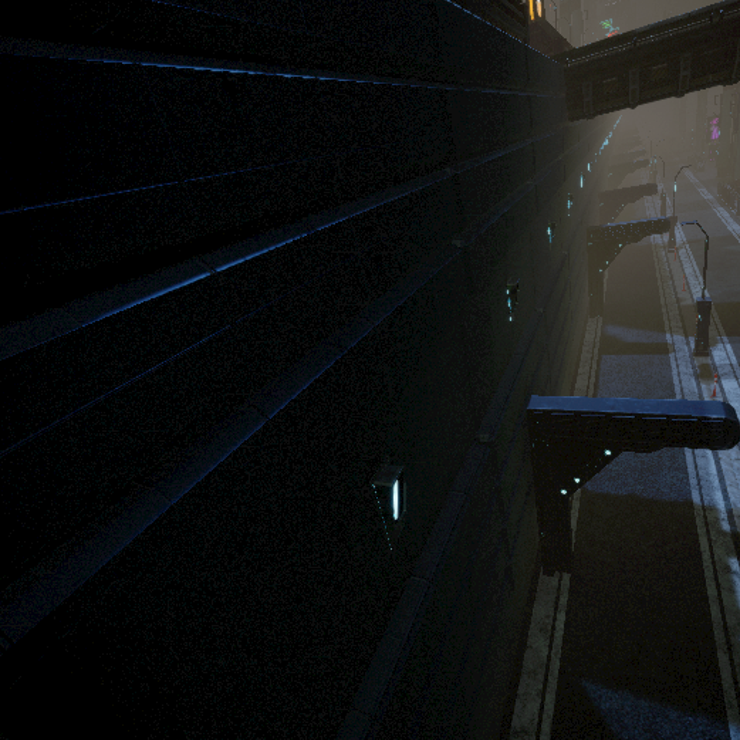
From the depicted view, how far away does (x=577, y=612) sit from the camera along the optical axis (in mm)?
10578

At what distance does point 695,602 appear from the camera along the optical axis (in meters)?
10.2

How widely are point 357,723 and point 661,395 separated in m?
17.8

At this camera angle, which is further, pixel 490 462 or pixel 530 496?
pixel 530 496

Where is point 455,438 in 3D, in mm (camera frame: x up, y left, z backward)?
(-966, -1204, -6421)

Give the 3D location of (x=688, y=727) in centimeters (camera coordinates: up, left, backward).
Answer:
(-645, -573, -823)

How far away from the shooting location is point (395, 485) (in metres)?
4.38

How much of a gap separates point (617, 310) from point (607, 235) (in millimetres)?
4652

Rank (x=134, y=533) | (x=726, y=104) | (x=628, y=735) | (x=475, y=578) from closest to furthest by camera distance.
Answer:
(x=134, y=533)
(x=475, y=578)
(x=628, y=735)
(x=726, y=104)

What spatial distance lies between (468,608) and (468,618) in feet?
0.45

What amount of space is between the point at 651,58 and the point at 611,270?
20154 millimetres

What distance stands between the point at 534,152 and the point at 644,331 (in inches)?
624

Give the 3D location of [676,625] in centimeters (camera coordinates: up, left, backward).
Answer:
(-552, -662, -986)

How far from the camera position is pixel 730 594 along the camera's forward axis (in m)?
10.2

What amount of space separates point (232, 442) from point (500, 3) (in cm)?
1214

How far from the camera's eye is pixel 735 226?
3520 centimetres

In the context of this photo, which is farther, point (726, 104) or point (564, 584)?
point (726, 104)

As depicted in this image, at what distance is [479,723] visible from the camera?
22.1 ft

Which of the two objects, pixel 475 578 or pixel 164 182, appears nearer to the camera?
pixel 164 182

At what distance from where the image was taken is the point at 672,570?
11.0 metres

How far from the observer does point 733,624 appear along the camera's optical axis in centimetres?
963

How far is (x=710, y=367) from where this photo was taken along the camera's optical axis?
18506 millimetres

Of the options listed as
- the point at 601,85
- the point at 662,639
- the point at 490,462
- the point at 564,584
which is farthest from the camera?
the point at 601,85
